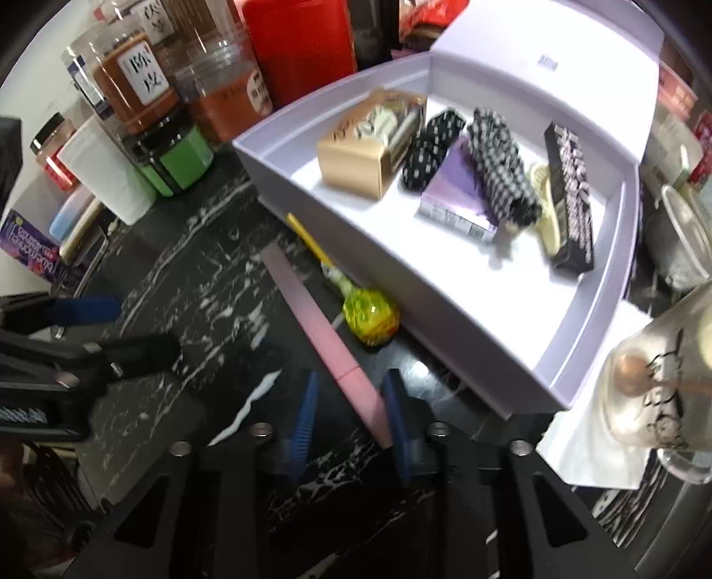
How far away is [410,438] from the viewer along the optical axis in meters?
0.075

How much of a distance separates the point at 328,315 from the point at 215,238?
0.114m

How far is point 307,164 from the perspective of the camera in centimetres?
19.7

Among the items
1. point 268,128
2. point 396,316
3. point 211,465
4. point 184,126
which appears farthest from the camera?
point 184,126

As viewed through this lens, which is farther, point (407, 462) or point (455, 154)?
point (455, 154)

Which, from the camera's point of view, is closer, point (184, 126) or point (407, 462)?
point (407, 462)

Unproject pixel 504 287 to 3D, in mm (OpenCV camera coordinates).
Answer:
(90, -9, 141)

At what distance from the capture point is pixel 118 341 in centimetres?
7.9

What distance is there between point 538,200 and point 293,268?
5.93 inches

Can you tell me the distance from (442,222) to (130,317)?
0.822 ft

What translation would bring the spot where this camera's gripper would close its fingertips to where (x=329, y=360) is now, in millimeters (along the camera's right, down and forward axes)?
(-11, -7, 8)

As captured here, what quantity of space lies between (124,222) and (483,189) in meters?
0.346

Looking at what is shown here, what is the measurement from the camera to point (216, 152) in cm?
23.5

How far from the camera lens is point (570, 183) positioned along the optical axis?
0.124 meters

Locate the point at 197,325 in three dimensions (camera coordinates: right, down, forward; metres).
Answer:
(-0.102, 0.014, 0.164)

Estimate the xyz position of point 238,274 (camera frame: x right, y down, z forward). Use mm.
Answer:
(-76, -20, 174)

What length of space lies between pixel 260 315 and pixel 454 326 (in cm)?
11.2

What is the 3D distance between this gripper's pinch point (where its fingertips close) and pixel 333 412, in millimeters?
22

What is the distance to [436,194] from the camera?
15.1 centimetres

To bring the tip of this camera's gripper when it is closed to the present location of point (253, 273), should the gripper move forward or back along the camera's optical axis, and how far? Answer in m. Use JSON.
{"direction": "forward", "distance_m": 0.043}

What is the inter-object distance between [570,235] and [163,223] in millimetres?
325

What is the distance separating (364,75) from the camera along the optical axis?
0.165 metres

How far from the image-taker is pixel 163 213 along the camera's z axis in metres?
0.216

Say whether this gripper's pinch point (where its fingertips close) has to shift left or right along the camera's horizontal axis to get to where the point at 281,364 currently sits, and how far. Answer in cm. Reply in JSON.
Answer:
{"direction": "left", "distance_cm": 4.0}

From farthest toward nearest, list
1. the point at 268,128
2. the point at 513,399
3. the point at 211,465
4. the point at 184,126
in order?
the point at 184,126, the point at 268,128, the point at 513,399, the point at 211,465

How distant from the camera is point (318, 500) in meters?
0.116

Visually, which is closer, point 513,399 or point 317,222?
point 513,399
